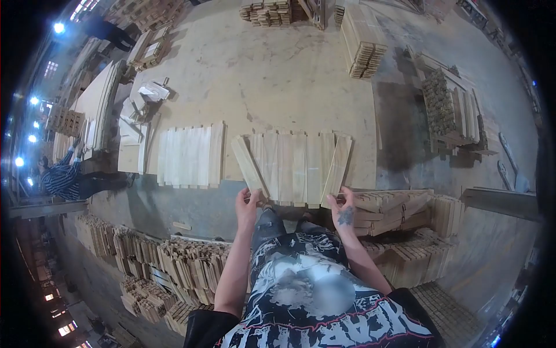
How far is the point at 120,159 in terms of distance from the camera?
697mm

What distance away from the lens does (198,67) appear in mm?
621

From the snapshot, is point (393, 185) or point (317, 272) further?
point (393, 185)

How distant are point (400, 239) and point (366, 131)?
1042 mm

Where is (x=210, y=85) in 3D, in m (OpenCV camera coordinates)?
(-0.268, -0.371, 0.613)

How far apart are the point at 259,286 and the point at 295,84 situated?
63.6 cm

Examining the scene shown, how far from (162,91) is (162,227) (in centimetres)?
152.3

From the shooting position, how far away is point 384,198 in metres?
1.008

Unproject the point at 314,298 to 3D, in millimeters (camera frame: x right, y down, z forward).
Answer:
(71, 226, 273)

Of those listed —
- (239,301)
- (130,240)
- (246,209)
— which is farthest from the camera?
(130,240)

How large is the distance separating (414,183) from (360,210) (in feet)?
2.535

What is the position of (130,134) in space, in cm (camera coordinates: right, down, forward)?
(-72.9, -21.3, 64.0)

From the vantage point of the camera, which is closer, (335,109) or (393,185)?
(335,109)

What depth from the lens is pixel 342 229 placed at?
440 millimetres

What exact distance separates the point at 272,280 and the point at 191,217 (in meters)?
1.423

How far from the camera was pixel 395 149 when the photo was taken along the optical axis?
4.217 ft

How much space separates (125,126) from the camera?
644mm

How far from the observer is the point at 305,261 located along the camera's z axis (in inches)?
14.64

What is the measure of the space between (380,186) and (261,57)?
4.294 feet

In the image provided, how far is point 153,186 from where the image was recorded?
159.4 centimetres

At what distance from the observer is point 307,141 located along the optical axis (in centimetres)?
55.9

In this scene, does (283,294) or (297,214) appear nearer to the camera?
(283,294)

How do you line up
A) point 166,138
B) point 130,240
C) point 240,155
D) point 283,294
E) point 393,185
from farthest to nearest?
point 130,240 → point 393,185 → point 166,138 → point 240,155 → point 283,294
